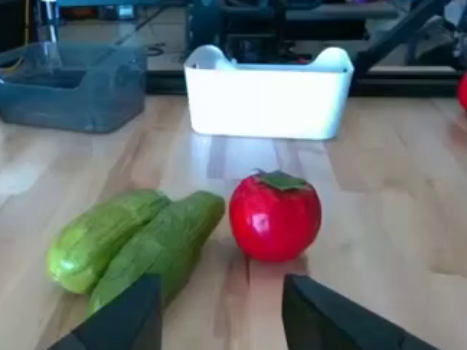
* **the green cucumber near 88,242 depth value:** 31.5 cm
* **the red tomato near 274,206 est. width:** 6.4 cm
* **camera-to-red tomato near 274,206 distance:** 32.1 cm
